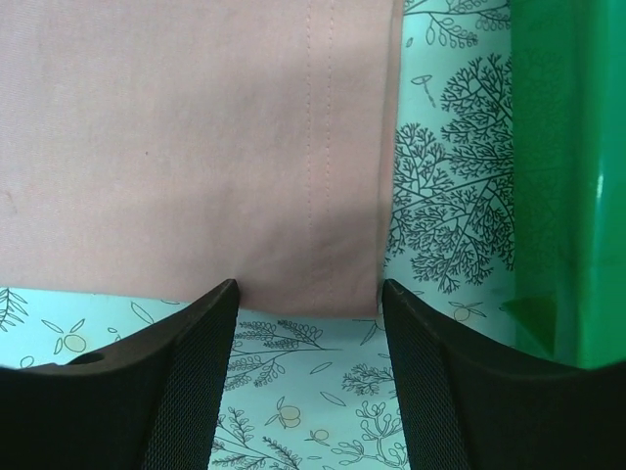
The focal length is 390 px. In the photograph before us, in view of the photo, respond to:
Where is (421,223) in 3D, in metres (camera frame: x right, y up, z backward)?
(0.040, 0.006, -0.143)

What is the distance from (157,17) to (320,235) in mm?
88

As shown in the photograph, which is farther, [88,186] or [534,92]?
[88,186]

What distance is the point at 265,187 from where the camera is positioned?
13.7 cm

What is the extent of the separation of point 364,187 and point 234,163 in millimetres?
47

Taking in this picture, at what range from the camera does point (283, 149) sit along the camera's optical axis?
0.435 feet

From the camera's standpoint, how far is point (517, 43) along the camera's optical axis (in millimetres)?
112

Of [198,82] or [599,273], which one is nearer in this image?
[599,273]

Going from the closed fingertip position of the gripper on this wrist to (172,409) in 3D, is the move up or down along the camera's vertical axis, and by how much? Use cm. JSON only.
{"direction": "down", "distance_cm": 1.7}

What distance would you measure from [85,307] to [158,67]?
0.100 metres

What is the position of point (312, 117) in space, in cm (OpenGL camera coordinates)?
(0.0, 4.1, -12.9)

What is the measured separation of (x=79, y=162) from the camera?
134mm

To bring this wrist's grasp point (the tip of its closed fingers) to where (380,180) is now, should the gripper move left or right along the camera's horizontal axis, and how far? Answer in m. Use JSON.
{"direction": "right", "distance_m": 0.025}

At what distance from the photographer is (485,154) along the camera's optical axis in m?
0.134

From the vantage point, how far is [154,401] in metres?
0.072

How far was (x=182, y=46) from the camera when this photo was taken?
0.121 meters

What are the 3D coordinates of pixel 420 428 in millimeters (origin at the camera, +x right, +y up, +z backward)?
(27, -48, -97)

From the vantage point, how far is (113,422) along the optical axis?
0.059 meters

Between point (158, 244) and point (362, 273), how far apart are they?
79mm

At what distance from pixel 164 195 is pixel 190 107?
33mm

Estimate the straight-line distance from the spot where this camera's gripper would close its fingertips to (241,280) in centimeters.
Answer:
2.7

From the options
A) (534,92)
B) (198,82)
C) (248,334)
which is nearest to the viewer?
(534,92)

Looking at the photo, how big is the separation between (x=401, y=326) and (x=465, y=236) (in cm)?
5.0

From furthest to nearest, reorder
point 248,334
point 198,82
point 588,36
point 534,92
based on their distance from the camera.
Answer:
point 248,334 → point 198,82 → point 534,92 → point 588,36

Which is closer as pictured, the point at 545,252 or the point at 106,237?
the point at 545,252

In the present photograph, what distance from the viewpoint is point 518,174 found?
126 mm

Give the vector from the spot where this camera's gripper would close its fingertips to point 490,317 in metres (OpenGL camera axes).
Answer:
(0.075, -0.013, -0.009)
